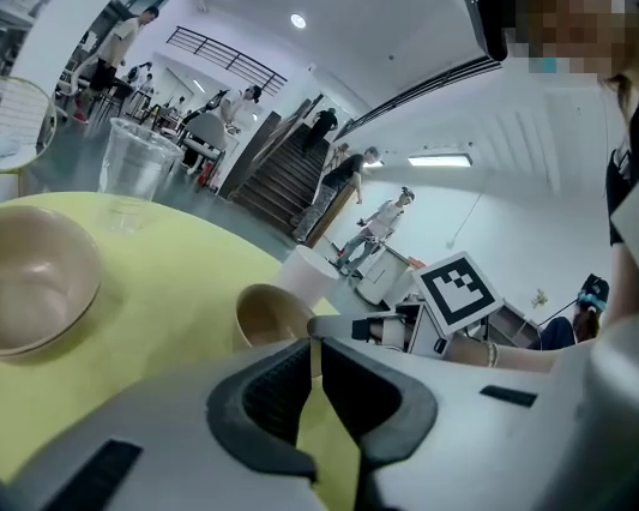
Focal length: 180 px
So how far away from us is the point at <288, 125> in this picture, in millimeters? approximately 3520mm
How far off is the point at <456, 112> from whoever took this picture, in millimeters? approximately 1508mm
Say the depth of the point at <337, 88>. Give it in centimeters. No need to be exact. approximately 530cm
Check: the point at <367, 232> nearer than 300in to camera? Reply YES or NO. YES
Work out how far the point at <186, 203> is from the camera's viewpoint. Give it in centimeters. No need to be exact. approximately 142cm
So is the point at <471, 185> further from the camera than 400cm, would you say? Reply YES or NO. NO
